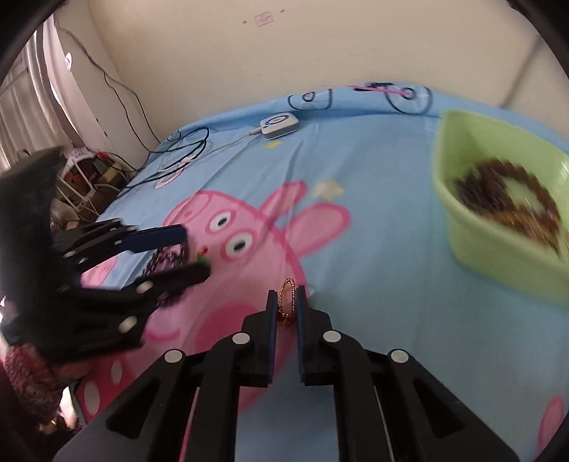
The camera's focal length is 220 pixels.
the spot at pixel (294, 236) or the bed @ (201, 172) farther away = The bed @ (201, 172)
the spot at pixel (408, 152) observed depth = 19 centimeters
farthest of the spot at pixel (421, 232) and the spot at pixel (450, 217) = The spot at pixel (421, 232)
